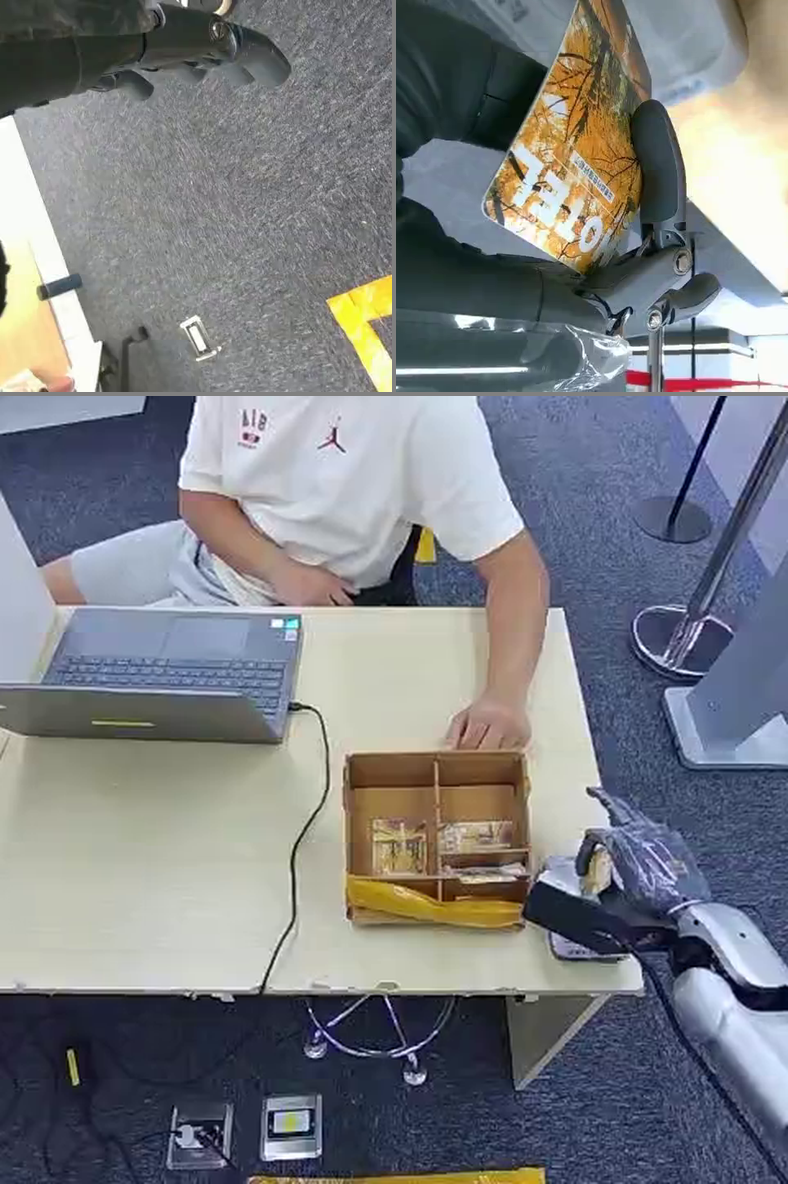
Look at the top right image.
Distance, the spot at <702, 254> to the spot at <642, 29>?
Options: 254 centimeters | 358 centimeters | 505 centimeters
254 centimeters

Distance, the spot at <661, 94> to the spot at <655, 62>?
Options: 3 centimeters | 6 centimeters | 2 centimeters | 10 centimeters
2 centimeters

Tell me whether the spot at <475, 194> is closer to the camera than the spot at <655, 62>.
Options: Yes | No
No

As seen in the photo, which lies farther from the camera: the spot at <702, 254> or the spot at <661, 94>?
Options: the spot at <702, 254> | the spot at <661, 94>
the spot at <702, 254>

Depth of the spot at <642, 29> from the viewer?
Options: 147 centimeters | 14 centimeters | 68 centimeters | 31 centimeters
14 centimeters

